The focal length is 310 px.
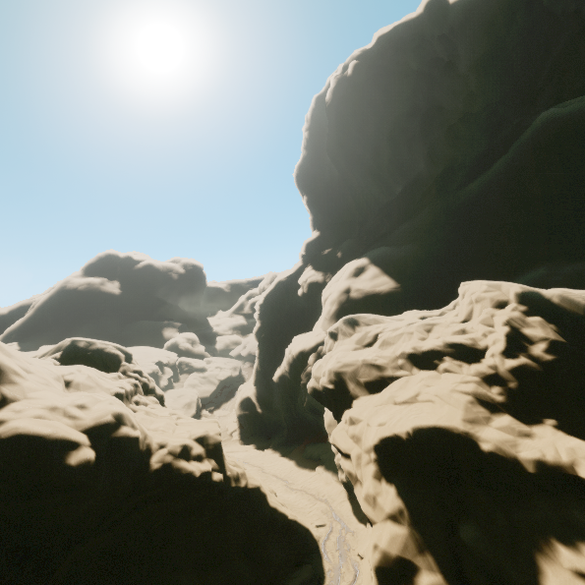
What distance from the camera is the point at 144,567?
11.3 metres

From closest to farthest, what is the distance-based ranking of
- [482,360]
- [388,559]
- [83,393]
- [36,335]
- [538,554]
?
[538,554]
[388,559]
[83,393]
[482,360]
[36,335]

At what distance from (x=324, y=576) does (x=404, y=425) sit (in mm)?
9617

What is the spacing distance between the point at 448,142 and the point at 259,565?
124ft

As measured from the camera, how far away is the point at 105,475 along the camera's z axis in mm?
9273

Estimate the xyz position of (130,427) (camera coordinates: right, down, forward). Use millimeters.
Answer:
(-5400, 4486, 10281)

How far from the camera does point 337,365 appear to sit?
1597 cm

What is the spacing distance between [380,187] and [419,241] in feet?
40.7

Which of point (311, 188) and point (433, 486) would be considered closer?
point (433, 486)

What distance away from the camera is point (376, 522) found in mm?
9929

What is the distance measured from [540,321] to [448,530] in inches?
302

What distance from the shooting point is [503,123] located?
31.0 meters

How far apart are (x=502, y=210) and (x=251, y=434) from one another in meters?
36.4

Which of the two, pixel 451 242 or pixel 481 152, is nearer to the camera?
pixel 451 242

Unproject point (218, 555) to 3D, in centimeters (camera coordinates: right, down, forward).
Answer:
(-297, 1056, 1240)

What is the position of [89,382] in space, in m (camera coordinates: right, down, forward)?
(-8.28, 3.70, 12.63)

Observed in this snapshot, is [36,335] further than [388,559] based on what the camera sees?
Yes

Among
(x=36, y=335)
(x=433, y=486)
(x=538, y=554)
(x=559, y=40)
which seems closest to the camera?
(x=538, y=554)

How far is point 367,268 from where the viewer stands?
29490 millimetres

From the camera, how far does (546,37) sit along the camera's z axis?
31619 millimetres

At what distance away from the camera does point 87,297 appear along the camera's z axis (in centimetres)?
7430

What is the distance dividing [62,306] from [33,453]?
79971mm

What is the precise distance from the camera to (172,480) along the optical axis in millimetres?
11130
